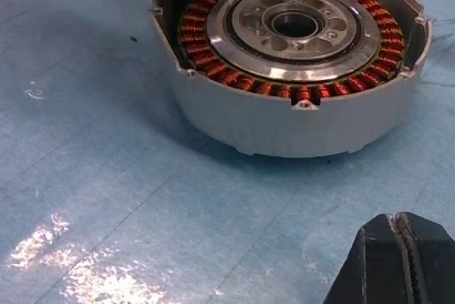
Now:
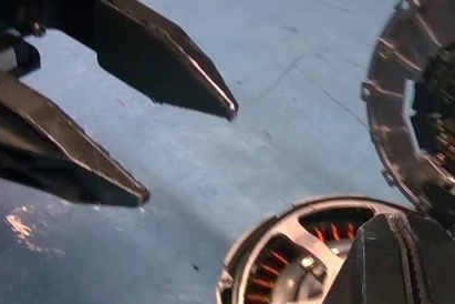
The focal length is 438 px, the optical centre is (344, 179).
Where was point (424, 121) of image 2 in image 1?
out of view
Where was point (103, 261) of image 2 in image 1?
[36, 40]
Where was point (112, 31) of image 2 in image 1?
out of view
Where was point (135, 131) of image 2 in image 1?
out of view
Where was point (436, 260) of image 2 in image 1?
on the gripper
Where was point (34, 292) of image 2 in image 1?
out of view
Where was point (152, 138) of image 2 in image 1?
out of view
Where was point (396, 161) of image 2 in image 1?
out of view
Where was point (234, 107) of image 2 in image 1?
out of view
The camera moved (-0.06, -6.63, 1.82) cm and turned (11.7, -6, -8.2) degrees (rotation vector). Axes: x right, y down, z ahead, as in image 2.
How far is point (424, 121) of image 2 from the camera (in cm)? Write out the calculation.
Match in image 1: out of view, so can't triangulate
Depth ~ 15.5 cm
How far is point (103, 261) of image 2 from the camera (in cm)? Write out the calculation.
Match in image 1: (36, 40)
Lens distortion: too large to triangulate
Depth ~ 17.2 cm
